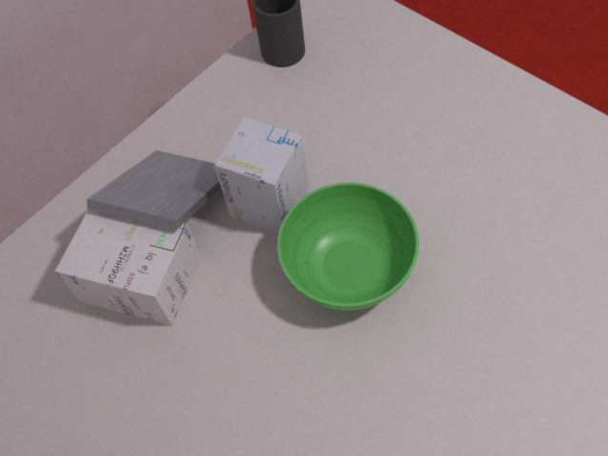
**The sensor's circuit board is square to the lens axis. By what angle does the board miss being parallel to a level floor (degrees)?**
31

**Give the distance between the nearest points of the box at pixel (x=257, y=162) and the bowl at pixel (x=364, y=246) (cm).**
1.0

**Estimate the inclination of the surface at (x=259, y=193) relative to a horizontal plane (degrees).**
90

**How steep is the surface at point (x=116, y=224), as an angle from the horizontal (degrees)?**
0

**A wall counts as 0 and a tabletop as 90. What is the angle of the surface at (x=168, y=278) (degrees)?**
1

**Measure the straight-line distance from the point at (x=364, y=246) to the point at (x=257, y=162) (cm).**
14.5

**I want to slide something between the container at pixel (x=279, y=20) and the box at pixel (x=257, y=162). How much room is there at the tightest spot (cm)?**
15.6

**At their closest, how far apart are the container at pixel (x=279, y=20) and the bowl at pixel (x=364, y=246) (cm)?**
21.9

